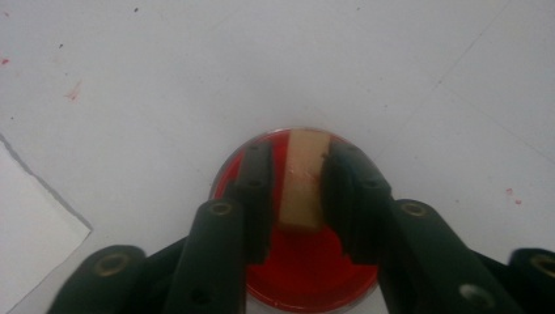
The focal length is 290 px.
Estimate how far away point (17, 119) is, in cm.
13.9
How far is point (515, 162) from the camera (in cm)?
15.0
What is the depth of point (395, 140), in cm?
15.0
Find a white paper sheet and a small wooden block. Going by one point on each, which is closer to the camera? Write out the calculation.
White paper sheet: at (43, 232), depth ≈ 12.2 cm
Small wooden block: at (301, 219), depth ≈ 8.9 cm
Comparison: 8.9 < 12.2
Answer: small wooden block
